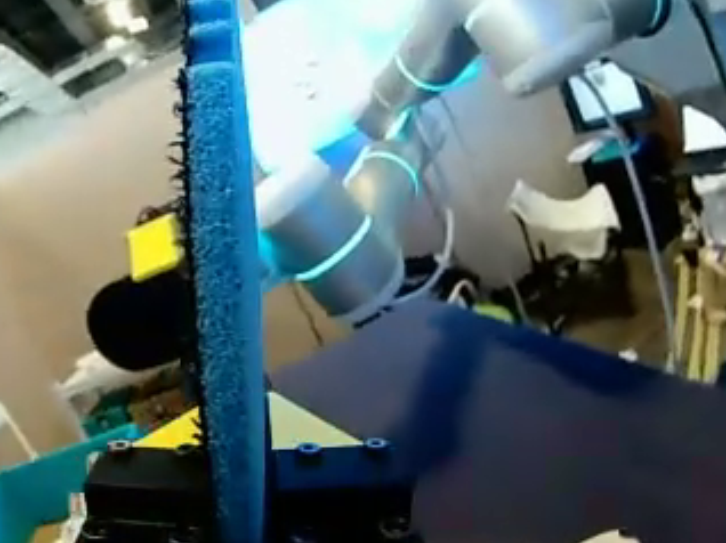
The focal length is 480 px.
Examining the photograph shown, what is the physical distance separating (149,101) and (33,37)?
16.973 ft

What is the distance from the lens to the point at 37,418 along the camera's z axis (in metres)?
2.17

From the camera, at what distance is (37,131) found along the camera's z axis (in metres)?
6.24

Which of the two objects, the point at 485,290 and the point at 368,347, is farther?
the point at 485,290

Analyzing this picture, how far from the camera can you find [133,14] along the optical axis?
588.4 cm

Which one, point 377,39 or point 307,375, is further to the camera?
point 377,39

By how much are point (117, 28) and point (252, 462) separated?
7.85 m

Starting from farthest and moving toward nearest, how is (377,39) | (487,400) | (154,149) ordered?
(154,149) → (377,39) → (487,400)

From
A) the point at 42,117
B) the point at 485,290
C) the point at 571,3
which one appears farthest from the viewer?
the point at 42,117

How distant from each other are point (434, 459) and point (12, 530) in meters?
0.69

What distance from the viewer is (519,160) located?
8.096 feet

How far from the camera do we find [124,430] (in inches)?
26.62

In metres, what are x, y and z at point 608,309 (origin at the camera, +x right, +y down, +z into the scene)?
(1.193, 0.207, 2.117)

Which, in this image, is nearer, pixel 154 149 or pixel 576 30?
pixel 576 30

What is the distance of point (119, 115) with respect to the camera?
217.8cm

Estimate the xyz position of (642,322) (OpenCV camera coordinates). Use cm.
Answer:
(125.6, 25.7, 188.5)

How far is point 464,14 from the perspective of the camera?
428 millimetres

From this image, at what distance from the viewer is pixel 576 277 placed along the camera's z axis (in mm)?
2465

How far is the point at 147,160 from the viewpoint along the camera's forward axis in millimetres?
2241

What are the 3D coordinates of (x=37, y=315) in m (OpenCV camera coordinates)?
(-1.779, 0.300, 2.249)

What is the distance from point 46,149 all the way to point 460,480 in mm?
2585

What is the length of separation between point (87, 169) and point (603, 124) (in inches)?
110.60

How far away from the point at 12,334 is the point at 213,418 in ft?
9.35
